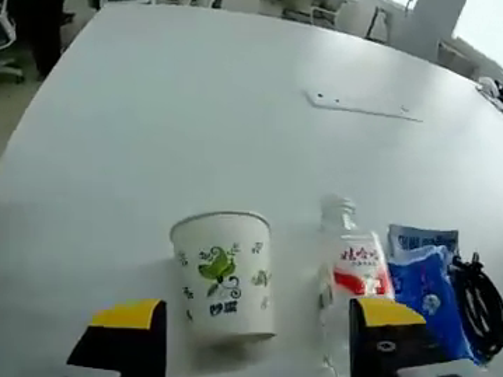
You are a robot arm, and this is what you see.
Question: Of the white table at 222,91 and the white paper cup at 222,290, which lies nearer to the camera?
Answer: Between the white paper cup at 222,290 and the white table at 222,91, the nearer to the camera turns out to be the white paper cup.

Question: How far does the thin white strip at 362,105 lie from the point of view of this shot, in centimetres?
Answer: In this image, the depth of the thin white strip at 362,105 is roughly 53.3 cm.

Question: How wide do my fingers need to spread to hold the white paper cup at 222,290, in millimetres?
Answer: A grasp on the white paper cup at 222,290 requires a jaw opening of about 56 mm.

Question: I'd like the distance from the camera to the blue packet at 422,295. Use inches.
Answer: The range from the camera to the blue packet at 422,295 is 8.5 in.

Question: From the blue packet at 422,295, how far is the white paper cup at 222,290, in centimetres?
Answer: The direct distance between the blue packet at 422,295 and the white paper cup at 222,290 works out to 18.0 cm.

